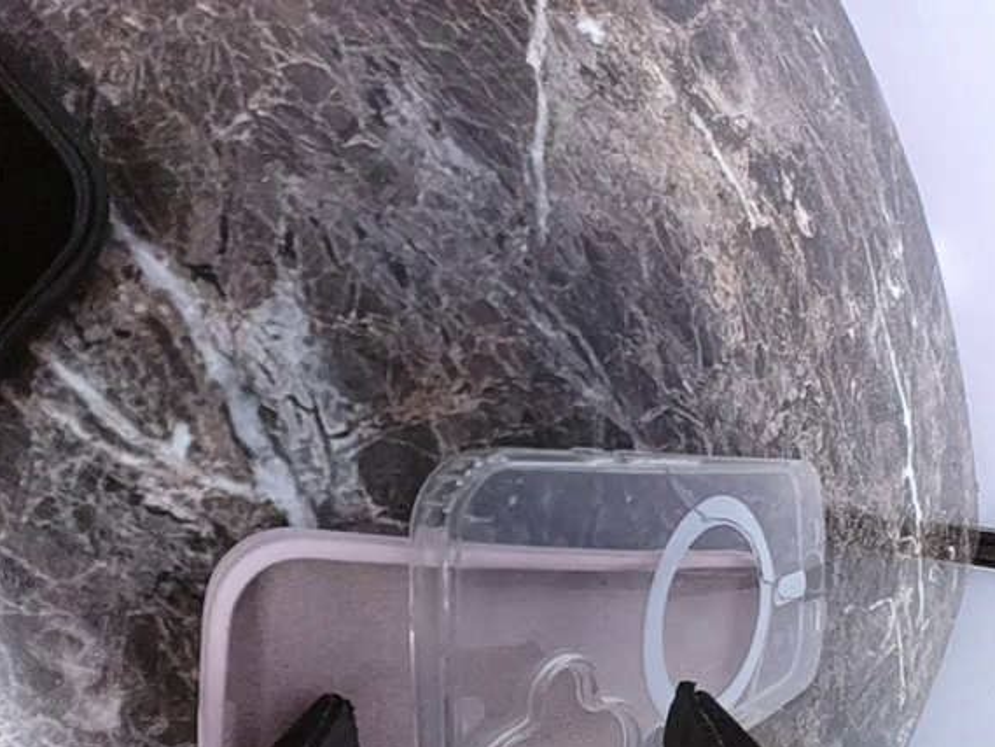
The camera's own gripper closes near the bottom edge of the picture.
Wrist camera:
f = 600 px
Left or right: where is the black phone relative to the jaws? left
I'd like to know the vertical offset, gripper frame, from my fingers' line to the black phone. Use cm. up by 9.2 cm
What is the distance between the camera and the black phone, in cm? approximately 5.7 cm
